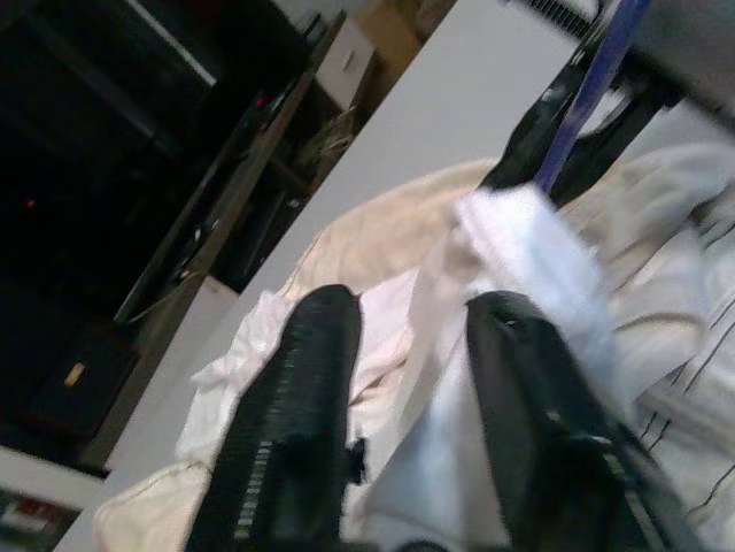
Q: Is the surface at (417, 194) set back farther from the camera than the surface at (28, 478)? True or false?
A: false
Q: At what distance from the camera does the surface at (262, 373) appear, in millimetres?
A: 71 millimetres
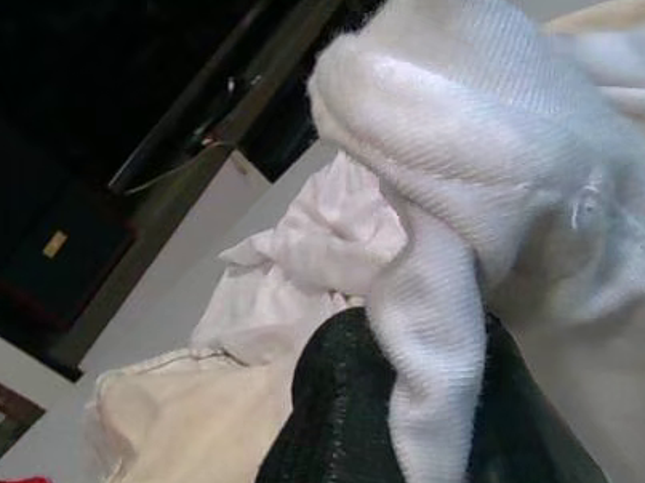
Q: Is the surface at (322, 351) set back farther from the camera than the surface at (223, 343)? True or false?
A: false
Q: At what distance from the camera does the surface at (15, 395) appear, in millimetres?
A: 1173 millimetres
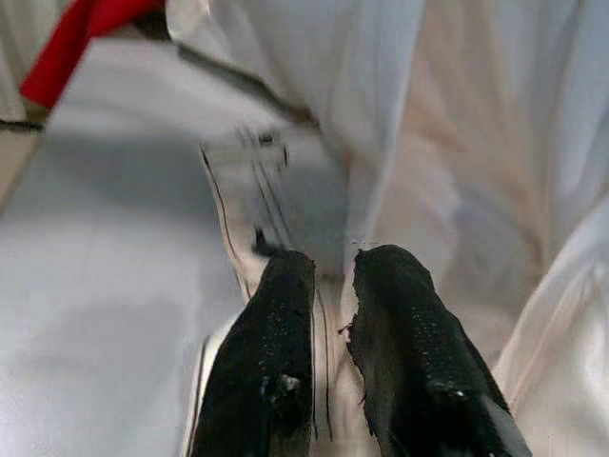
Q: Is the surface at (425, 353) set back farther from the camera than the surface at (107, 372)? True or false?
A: false
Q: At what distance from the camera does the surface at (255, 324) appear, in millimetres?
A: 67 millimetres
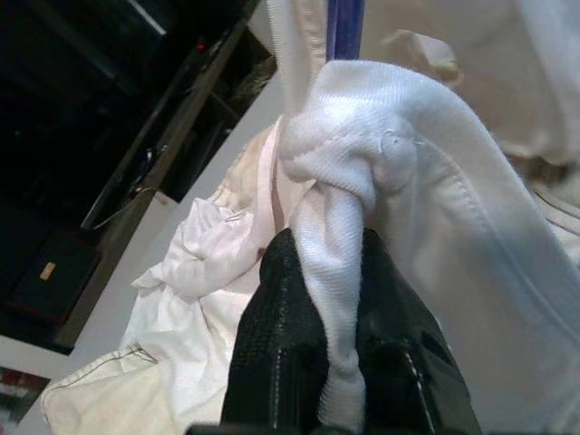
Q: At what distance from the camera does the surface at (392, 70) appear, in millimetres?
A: 70 millimetres
